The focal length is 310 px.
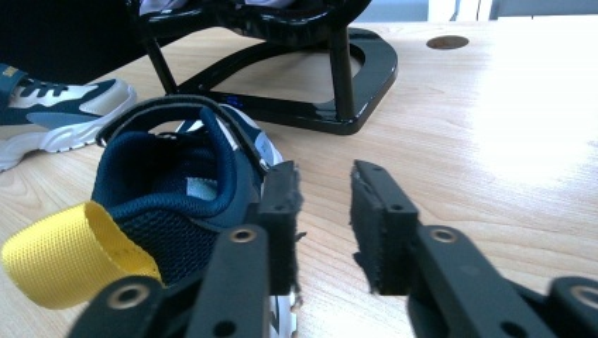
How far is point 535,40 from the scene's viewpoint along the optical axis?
0.350 meters

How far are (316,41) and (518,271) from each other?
0.190 meters

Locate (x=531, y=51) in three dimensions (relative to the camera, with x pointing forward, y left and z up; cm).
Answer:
(33.3, -25.5, 12.8)

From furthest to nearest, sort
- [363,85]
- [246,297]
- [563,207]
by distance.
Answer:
[363,85] > [563,207] > [246,297]

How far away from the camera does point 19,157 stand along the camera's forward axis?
351 mm

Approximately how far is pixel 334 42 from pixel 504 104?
0.163 m

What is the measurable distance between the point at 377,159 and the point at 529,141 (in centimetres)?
11.3

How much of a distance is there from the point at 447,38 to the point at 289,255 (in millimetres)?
424

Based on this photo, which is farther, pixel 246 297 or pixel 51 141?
pixel 51 141

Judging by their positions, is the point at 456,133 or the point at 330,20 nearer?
the point at 330,20

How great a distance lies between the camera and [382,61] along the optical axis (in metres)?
0.354

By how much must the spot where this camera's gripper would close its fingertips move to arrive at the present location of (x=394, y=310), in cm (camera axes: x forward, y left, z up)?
(4.1, -3.9, -6.5)

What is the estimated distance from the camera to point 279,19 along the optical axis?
0.224m

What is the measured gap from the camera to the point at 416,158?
23.6 cm

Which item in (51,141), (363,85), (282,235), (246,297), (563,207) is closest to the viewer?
(246,297)

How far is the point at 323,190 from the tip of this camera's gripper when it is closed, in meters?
0.117

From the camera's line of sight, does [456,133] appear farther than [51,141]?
No

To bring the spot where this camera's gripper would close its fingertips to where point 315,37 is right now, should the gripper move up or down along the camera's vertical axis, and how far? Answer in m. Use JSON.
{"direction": "up", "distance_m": 0.102}

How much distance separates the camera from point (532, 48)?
335mm

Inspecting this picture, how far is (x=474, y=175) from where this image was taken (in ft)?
0.697

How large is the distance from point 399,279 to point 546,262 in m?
0.131

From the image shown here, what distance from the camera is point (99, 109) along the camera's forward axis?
13.80 inches

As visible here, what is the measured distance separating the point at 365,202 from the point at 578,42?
39.7 cm

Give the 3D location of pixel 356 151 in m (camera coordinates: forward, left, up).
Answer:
(0.256, -0.048, 0.014)

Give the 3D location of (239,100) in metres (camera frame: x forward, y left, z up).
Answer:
(0.346, 0.067, 0.076)

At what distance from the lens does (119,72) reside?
56.2 centimetres

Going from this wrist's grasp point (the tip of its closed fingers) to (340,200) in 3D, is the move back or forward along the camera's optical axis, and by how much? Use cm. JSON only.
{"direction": "forward", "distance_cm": 10.4}
